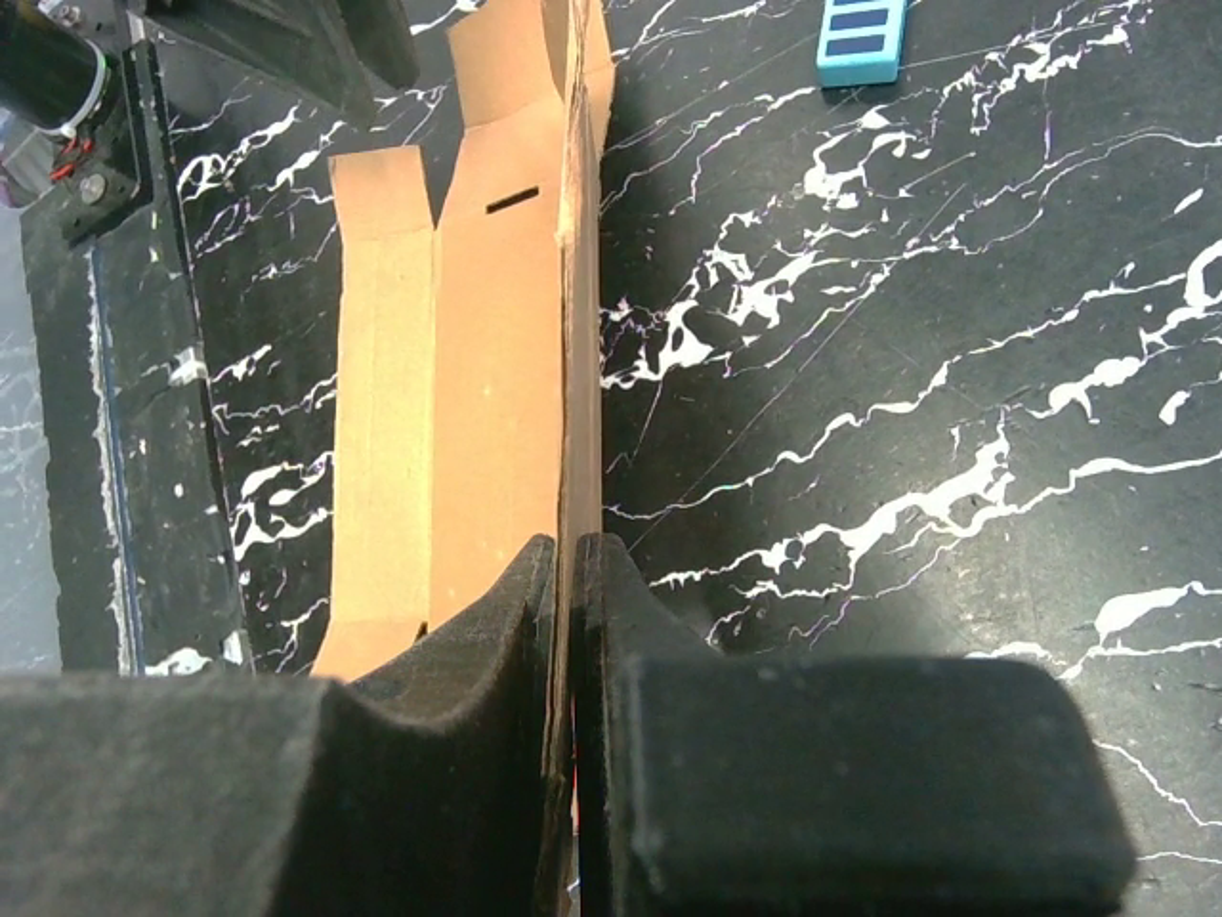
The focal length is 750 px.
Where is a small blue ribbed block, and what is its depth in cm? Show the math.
Location: (860, 52)
Opposite edges: (820, 43), (902, 43)
Apparent span = 902 − 820 = 82 px
Real span ≈ 3.0 cm
Distance from the camera = focal length × real span ÷ apparent span = 750 × 3.0 ÷ 82 = 27.4 cm
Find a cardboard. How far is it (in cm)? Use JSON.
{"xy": [468, 453], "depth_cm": 31.4}
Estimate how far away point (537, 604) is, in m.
0.111
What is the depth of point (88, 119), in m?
0.464
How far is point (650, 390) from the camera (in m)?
0.299
